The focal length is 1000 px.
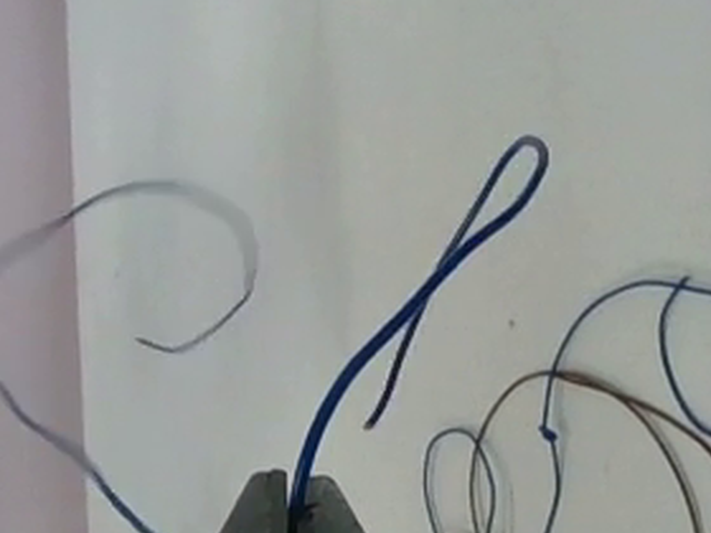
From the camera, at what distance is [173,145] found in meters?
0.77

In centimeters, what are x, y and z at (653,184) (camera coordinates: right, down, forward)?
(11.6, -3.2, 40.0)

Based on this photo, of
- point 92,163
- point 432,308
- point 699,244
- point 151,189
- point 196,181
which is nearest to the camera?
point 699,244

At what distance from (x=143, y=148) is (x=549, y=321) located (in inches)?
18.44

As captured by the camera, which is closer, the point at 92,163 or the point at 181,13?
the point at 181,13

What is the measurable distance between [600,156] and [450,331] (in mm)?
120

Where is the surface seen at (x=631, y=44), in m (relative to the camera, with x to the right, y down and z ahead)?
(0.110, -0.088, 0.413)

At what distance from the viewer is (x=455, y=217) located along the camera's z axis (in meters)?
0.50

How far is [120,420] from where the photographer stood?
852mm

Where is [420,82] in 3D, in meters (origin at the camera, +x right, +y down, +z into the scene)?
(0.032, -0.093, 0.522)

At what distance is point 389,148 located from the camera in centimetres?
54.1

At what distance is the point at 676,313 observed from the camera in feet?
1.27

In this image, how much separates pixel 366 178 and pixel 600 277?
0.580 ft

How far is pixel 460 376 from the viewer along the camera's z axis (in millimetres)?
490

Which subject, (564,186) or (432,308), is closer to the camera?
(564,186)

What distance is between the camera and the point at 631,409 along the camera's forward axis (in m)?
0.40

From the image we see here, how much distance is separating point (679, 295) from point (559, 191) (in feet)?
0.25

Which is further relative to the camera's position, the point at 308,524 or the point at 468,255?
the point at 468,255

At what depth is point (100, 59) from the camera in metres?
0.90

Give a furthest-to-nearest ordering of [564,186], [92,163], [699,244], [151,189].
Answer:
[92,163] > [151,189] > [564,186] > [699,244]

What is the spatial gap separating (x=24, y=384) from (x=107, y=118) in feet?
0.89

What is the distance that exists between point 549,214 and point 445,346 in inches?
3.63

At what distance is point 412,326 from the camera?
51.8 cm
